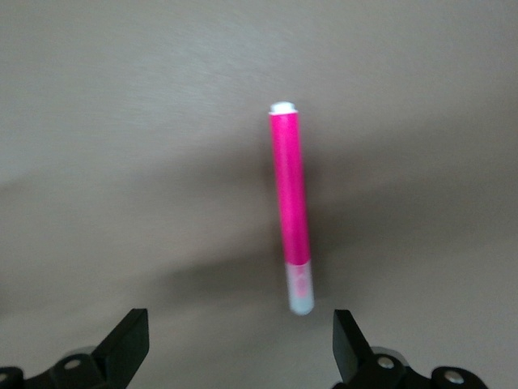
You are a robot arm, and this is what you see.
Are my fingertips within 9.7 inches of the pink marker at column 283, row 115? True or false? True.
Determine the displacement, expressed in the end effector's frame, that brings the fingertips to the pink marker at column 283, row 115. 0.9 inches to the right, 4.2 inches up, 0.5 inches forward.
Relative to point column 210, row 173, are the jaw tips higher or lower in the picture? Lower.
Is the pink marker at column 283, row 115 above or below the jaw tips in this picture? Above.
